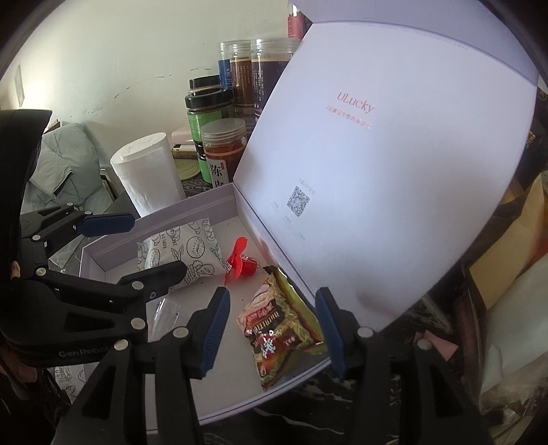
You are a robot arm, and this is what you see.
> How much distance separates the camera from the red plastic propeller near x=241, y=262? A rough figure will do.
Maybe 202 millimeters.
> Distance from camera: which is greater, the gold-and-brown snack packet near x=281, y=318 or the white box near x=102, y=265?
That would be the white box.
> As seen in the photo, which lies farther from the camera: the surface at x=192, y=163 or the surface at x=236, y=67?
I'd go with the surface at x=192, y=163.
> How far is the surface at x=175, y=123 from me, looking through this camera? A rough figure will do.
427 millimeters or so.
